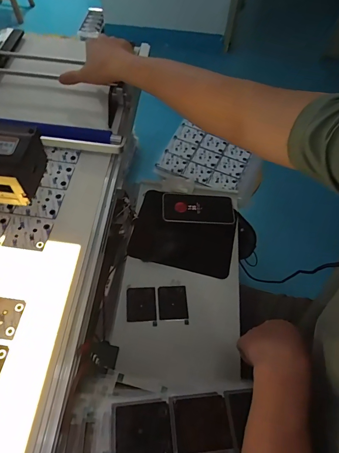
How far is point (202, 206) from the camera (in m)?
0.708
